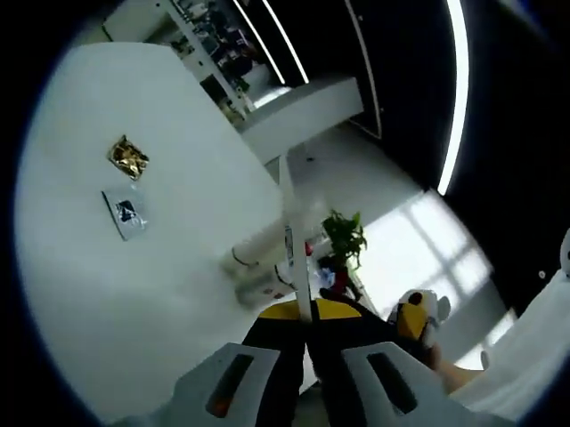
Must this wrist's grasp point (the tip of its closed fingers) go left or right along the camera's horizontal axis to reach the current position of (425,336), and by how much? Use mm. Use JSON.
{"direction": "right", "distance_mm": 162}

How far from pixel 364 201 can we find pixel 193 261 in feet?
8.78

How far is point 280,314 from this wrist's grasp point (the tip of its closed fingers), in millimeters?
36

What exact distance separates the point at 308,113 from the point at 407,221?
211.2 centimetres

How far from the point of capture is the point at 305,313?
0.09m

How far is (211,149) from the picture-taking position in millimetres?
481

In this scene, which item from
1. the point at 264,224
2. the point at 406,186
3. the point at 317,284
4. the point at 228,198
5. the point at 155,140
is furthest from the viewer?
the point at 406,186

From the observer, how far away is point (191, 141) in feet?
1.21

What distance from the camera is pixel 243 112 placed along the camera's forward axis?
7.033 feet

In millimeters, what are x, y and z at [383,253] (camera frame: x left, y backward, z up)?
(-1034, -2253, -430)

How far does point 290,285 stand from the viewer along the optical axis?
266 mm

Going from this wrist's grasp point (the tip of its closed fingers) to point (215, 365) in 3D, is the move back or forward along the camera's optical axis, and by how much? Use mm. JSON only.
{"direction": "back", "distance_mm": 78}

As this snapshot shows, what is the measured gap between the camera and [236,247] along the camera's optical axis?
0.882 ft

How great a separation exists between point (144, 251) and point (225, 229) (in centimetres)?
20.3

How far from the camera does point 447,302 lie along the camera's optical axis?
198 mm

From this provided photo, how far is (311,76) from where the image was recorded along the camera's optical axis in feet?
12.32

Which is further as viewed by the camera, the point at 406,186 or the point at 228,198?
the point at 406,186

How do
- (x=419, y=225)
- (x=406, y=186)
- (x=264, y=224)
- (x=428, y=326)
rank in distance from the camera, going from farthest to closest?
(x=406, y=186) > (x=419, y=225) > (x=264, y=224) > (x=428, y=326)

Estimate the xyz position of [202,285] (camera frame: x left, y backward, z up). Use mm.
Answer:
(126, -203, -82)

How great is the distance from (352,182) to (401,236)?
112.7 centimetres

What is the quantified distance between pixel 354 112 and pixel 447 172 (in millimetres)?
1797

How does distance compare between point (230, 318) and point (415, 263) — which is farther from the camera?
point (415, 263)

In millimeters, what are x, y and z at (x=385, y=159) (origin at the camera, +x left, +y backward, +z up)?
(-1390, -2871, 1016)

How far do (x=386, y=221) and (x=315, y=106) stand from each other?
6.455 feet

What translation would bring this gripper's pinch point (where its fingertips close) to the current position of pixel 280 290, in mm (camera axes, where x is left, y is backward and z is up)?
(31, -141, -54)

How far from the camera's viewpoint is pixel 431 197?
2316 mm

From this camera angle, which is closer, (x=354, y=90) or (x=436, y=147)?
(x=436, y=147)
